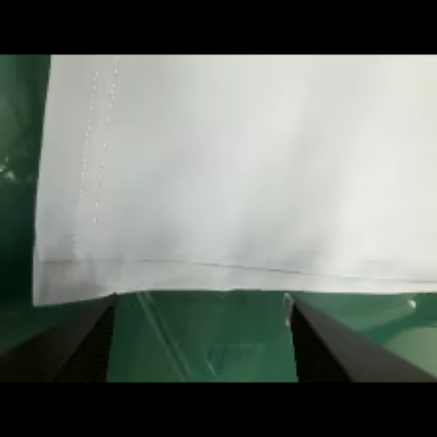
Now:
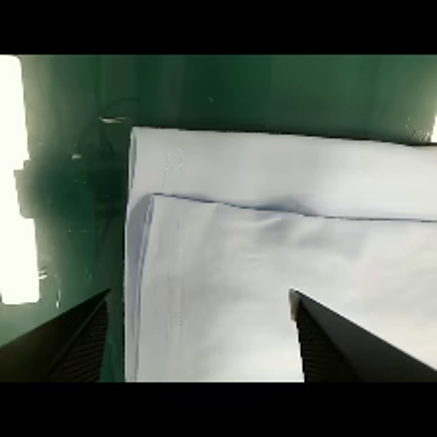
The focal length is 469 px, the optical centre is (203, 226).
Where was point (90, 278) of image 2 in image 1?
out of view
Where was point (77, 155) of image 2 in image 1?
out of view
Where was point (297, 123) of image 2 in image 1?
out of view
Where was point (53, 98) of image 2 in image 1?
out of view
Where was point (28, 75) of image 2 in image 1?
out of view
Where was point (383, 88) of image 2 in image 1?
out of view
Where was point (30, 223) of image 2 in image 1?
out of view
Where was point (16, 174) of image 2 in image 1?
out of view
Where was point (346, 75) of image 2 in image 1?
out of view
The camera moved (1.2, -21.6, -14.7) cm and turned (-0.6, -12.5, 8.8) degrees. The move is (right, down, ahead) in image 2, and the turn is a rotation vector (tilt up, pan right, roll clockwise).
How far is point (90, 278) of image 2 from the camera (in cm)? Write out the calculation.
Same point in image 1: out of view, so can't triangulate
Depth by eye ~ 24.1 cm
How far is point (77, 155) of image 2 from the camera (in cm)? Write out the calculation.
Same point in image 1: out of view, so can't triangulate
Depth by eye ~ 21.8 cm
